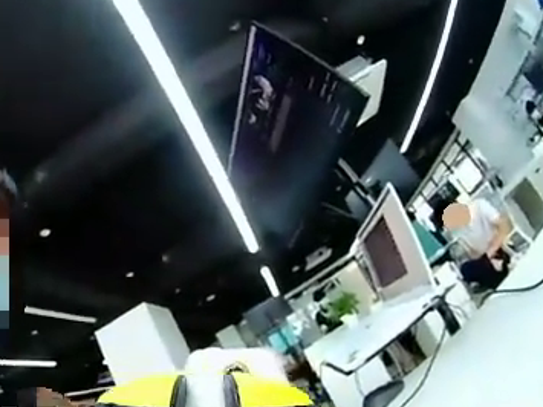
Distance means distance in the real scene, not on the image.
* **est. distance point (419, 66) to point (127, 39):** 4.0 meters.
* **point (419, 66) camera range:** 4.2 meters.
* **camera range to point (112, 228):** 3.3 meters.
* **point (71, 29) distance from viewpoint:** 1.7 meters.
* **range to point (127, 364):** 3.8 meters.
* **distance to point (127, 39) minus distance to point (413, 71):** -2.2 meters.
